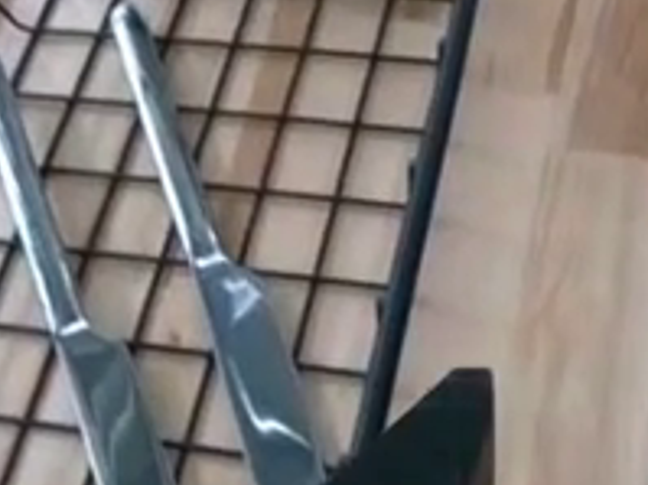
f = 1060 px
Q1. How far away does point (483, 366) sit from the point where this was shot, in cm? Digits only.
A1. 30.3

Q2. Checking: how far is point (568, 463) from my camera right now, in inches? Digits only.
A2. 11.1

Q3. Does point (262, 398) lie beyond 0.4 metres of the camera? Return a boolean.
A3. False

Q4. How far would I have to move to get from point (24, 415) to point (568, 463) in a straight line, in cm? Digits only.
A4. 16.0

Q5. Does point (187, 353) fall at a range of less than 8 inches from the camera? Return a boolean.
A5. False

